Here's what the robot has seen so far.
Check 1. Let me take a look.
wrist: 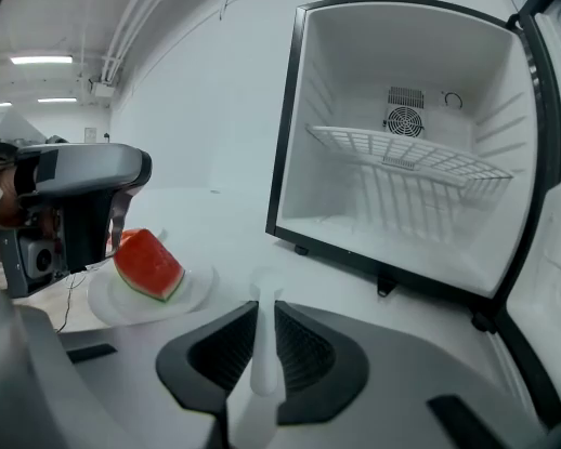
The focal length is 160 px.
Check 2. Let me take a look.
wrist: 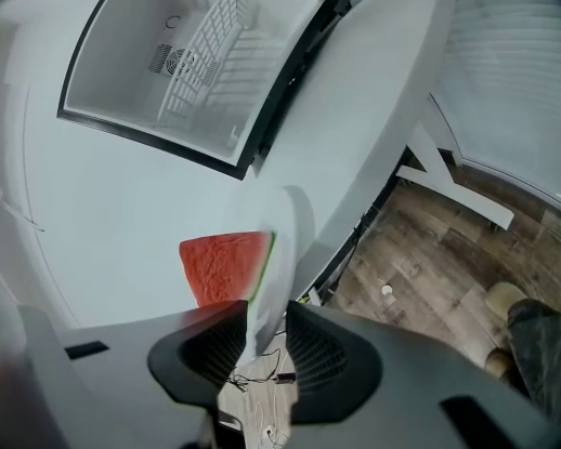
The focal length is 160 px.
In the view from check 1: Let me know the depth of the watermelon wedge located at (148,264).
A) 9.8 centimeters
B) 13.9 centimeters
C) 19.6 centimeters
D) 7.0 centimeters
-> B)
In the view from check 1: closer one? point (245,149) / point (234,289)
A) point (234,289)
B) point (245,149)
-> A)
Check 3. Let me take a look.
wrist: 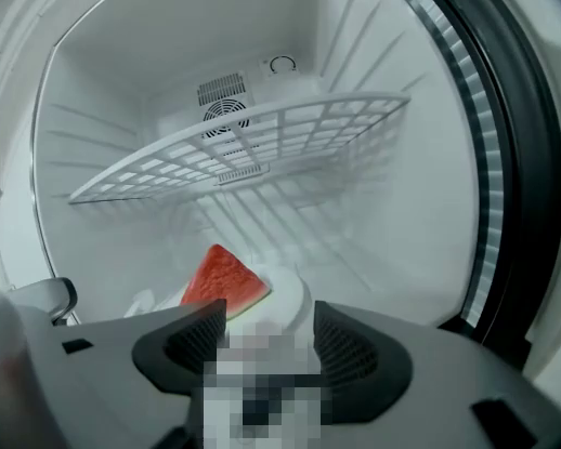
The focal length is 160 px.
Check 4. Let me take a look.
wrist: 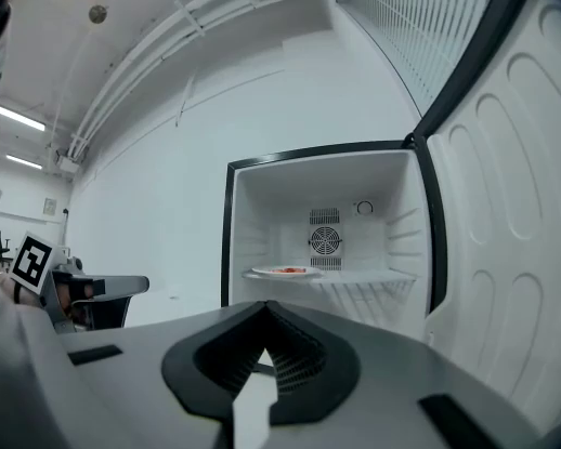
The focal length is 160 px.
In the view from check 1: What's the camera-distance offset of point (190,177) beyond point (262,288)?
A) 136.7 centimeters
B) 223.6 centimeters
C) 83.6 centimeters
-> C)
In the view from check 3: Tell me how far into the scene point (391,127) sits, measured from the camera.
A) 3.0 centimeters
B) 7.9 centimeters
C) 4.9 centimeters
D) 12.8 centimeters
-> D)
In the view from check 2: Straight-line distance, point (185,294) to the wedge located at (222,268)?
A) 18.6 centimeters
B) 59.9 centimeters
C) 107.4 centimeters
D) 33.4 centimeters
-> C)
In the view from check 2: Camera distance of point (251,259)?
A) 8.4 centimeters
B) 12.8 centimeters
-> B)
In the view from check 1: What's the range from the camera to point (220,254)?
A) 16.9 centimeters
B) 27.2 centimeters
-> B)
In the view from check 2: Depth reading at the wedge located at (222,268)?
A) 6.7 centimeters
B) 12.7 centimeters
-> B)
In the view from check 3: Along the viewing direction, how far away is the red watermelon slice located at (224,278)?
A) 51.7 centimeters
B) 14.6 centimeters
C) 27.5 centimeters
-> B)
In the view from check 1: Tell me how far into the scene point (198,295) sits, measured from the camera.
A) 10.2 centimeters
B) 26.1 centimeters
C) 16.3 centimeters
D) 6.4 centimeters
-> C)
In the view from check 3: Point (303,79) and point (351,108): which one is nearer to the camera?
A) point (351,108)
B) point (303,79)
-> A)
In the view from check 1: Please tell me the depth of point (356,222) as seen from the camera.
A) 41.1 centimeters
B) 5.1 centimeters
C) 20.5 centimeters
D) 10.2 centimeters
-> A)
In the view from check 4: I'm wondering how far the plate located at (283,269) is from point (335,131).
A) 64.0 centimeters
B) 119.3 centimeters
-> A)
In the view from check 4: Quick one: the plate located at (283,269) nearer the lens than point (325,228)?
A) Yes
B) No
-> A)
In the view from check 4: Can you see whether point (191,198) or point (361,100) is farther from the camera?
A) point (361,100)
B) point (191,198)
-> B)
